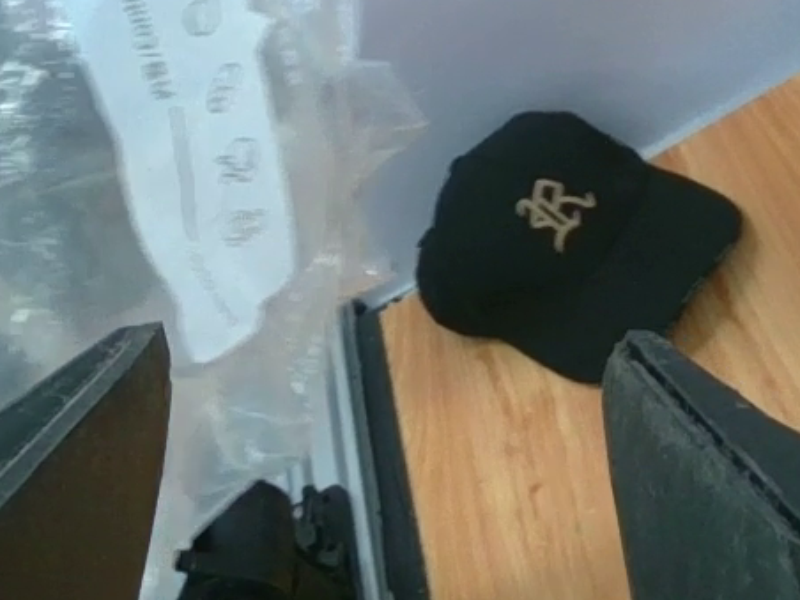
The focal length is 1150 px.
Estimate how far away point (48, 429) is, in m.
0.104
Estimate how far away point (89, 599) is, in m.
0.110
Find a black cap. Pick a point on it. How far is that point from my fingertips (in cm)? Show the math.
Where the fingertips would meet: at (380, 341), depth ≈ 14.9 cm
Black cap: at (569, 252), depth ≈ 77.1 cm
Ahead = object depth − fingertip depth = 77.1 − 14.9 = 62.2 cm
Right of the fingertips ≈ 12.4 cm
Down from the fingertips ≈ 1.1 cm
Distance = √(ahead² + right² + down²) = √(62.2² + 12.4² + 1.1²) = 63.4 cm
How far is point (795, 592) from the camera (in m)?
0.076
